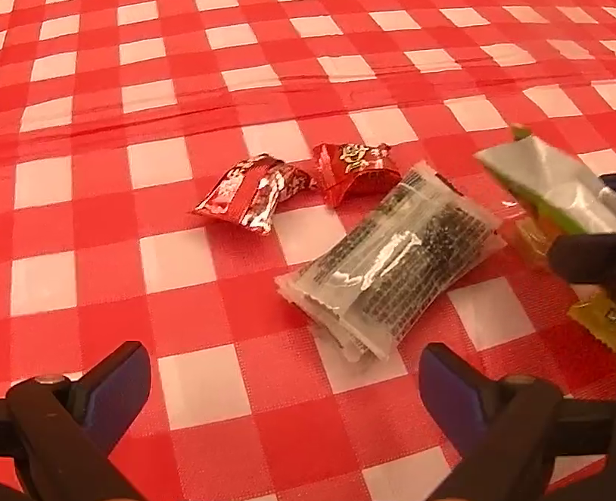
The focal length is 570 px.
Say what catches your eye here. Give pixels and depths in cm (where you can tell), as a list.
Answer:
- red checked tablecloth (150,76): 29.5 cm
- clear dark snack packet (393,266)
- small yellow packet (605,323): 19.4 cm

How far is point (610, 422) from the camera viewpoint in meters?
0.085

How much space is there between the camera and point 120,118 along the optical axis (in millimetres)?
269

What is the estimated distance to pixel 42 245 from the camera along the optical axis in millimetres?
218

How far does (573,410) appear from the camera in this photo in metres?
0.090

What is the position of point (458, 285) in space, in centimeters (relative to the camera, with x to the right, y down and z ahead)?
(5.9, 1.4, 21.6)

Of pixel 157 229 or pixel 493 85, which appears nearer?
pixel 157 229

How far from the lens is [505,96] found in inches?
11.77

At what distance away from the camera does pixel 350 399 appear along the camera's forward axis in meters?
0.186

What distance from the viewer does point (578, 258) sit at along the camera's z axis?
0.173 meters

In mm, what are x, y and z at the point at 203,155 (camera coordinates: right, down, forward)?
(-48, -44, 256)

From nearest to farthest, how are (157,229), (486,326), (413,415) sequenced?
1. (413,415)
2. (486,326)
3. (157,229)

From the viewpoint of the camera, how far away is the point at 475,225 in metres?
0.204

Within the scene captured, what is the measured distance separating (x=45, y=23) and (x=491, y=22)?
1.028 feet

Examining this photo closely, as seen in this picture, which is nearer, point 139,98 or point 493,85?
point 139,98

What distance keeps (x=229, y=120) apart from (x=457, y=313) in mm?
144

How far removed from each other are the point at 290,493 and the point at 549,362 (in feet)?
0.347

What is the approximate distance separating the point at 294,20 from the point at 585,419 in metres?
0.317
